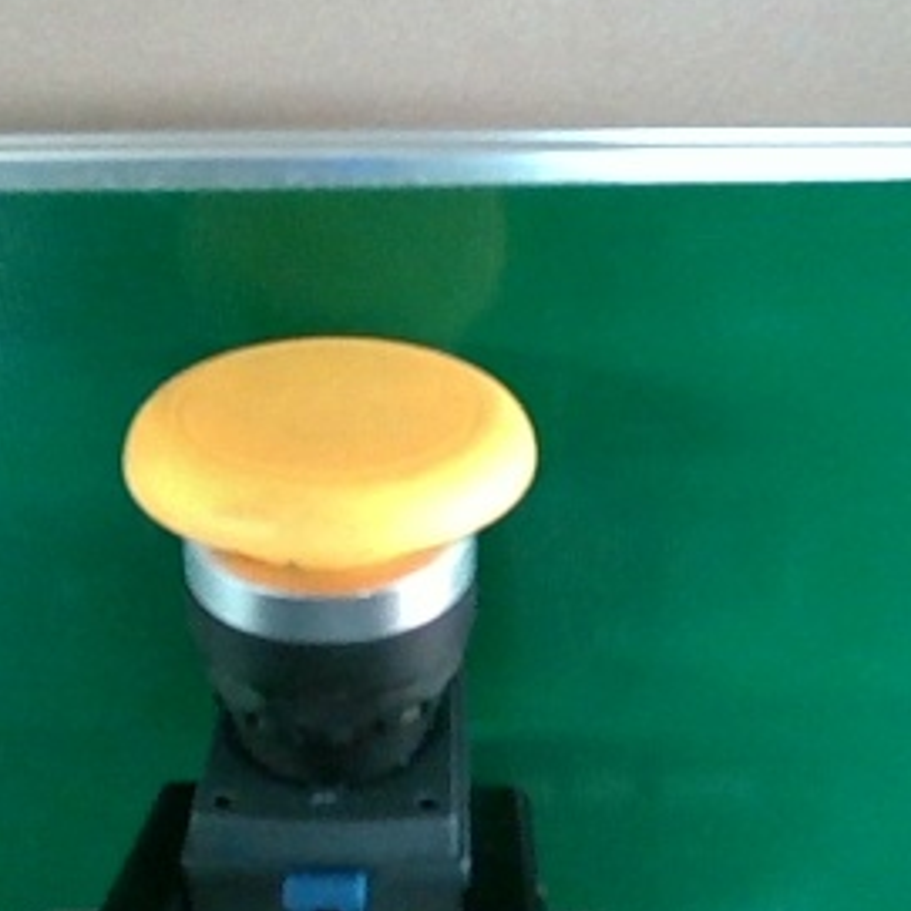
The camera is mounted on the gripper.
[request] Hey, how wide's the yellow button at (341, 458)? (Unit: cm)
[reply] 3.9 centimetres
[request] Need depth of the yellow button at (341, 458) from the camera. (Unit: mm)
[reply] 121 millimetres
